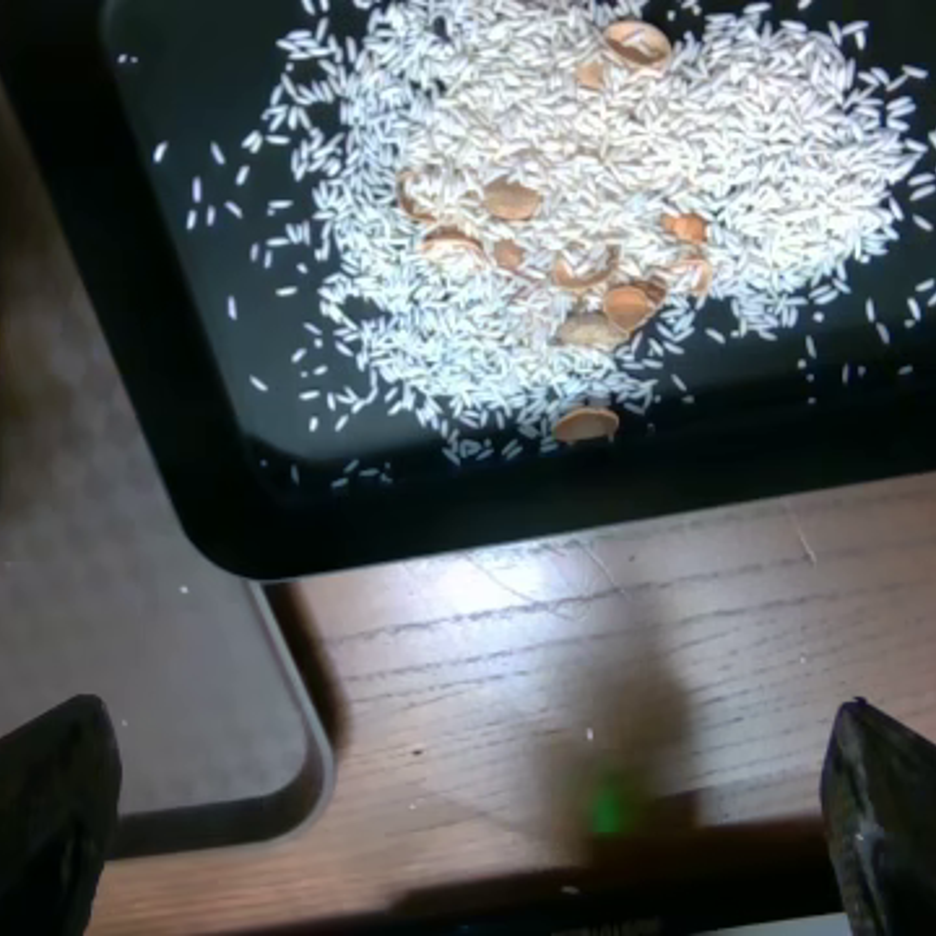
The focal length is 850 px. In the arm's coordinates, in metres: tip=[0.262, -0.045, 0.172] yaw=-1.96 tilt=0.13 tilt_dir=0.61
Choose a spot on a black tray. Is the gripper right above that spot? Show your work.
Black tray: pixel (136, 74)
Going straight down, the gripper lands at: (526, 371)
Offset right in the picture: about -0.116 m
Offset up in the picture: about 0.086 m
Picture right, in the arm's axes = (cos(yaw), sin(yaw)) = (cos(-1.96), sin(-1.96)) = (-0.379, -0.925)
Picture up, in the arm's axes = (-sin(yaw), cos(yaw)) = (0.925, -0.379)
Move = offset right * picture right + offset up * picture up = -0.116 * (-0.379, -0.925) + 0.086 * (0.925, -0.379) = (0.124, 0.075) m
Target = tip + move = (0.262, -0.045) + (0.124, 0.075) = (0.386, 0.030) m
Distance to move = sqrt(0.124^2 + 0.075^2) = 0.145 m
Lined up (within 0.02 m)? 0.145 >= 0.02, so no
